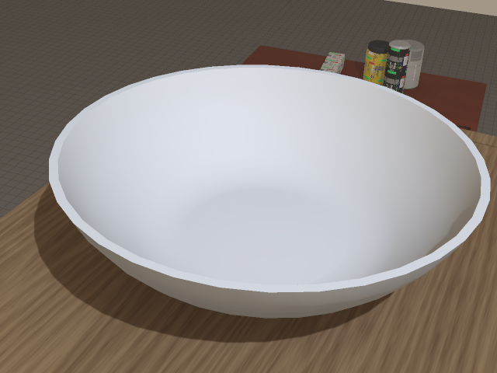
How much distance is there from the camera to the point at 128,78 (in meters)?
3.18

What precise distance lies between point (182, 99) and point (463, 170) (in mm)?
119

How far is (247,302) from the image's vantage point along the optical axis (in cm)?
19.6

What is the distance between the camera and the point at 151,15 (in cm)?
387.2

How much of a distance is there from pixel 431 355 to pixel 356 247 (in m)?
0.05

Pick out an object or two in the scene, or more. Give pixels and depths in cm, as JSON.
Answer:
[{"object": "bowl", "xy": [269, 187], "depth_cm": 29.9}]

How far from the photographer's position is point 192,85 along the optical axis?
30.7 cm

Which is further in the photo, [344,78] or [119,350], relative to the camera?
[344,78]

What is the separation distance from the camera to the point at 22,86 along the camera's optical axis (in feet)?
10.10

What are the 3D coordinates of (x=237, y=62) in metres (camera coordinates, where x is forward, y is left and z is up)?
(3.378, 0.053, 0.581)

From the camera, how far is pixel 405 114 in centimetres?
29.0

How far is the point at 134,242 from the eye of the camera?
25.4cm

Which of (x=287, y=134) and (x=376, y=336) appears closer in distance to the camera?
(x=376, y=336)

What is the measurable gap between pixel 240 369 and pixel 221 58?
10.699 ft

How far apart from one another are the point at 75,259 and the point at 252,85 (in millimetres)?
109

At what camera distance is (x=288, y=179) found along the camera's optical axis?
0.30 meters

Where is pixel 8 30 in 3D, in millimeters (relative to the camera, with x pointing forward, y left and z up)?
(3619, 1208, 783)
